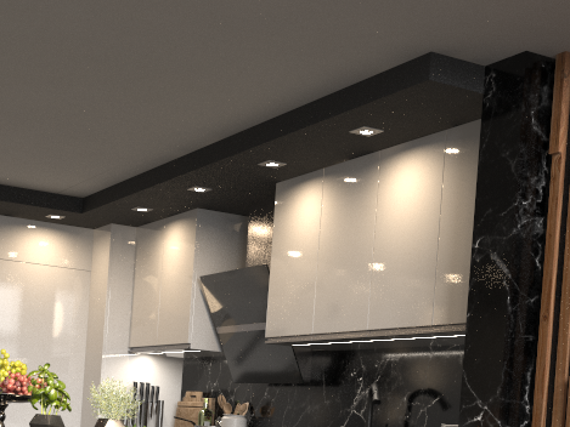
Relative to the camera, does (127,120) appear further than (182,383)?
No

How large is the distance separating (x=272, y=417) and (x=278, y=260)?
43.1 inches

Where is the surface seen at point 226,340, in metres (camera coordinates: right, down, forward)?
(-0.33, 0.73, 6.24)

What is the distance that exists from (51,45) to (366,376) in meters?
2.36

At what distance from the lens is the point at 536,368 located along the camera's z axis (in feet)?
12.6

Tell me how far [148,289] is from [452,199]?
2.83m

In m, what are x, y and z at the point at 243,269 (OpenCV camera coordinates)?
(-0.22, 0.30, 5.87)

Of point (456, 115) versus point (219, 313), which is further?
point (219, 313)

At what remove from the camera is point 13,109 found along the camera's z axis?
4943 mm

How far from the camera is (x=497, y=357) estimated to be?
12.5ft

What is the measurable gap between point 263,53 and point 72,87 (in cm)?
94

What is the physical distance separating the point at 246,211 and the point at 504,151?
266cm

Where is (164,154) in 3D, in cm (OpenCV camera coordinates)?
(-62, -30, 563)

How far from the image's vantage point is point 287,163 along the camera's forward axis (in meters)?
5.28

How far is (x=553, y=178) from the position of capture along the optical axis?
155 inches

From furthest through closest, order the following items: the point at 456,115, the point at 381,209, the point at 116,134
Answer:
the point at 116,134, the point at 381,209, the point at 456,115

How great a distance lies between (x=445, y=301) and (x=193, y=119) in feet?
4.70

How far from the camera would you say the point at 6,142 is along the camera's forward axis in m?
5.52

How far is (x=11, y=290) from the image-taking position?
22.7 ft

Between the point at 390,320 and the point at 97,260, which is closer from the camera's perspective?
the point at 390,320

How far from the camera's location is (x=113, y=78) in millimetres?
4456

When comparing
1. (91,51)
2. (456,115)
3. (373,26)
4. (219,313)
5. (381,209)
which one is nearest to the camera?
(373,26)

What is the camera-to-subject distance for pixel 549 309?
12.6 feet
